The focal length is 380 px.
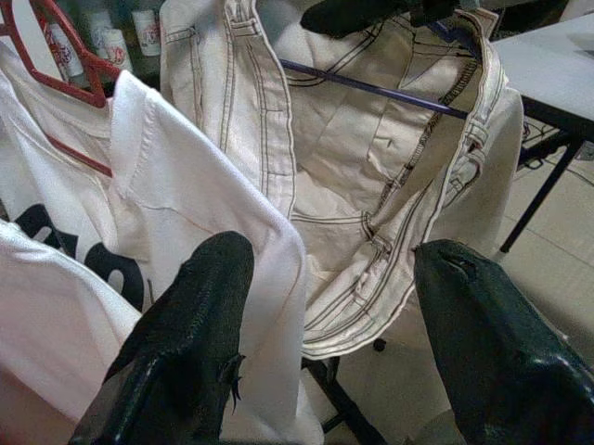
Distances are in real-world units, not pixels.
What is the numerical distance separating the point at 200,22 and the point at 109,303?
0.244 metres

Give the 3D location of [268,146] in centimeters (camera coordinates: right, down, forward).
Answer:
(-2.4, -6.5, 31.2)

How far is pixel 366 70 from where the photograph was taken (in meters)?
0.345

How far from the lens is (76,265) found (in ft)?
0.541

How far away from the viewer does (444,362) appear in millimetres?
85

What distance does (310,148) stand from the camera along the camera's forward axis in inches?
15.85

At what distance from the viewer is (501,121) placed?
297 millimetres

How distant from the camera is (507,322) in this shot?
2.56 inches

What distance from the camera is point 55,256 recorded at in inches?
6.35

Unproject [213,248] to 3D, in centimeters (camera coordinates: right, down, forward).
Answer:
(-2.0, 0.6, 9.0)

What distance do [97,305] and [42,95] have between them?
0.157m

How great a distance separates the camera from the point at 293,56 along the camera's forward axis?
1.146 ft

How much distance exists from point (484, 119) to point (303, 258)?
193 mm

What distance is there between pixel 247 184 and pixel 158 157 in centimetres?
6.0

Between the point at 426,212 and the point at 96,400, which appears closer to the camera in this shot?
the point at 96,400

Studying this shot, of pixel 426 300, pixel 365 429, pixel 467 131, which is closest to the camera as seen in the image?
pixel 426 300

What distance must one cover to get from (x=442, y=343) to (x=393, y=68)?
305 mm

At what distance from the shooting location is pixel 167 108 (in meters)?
0.180

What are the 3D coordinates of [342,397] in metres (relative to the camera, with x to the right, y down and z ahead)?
(0.102, 0.393, 0.853)

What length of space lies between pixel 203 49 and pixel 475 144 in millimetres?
233

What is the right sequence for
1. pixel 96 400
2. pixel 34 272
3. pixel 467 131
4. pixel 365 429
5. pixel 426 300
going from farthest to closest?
pixel 365 429, pixel 467 131, pixel 34 272, pixel 426 300, pixel 96 400

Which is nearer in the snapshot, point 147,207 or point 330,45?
point 147,207

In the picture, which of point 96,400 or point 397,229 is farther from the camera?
point 397,229
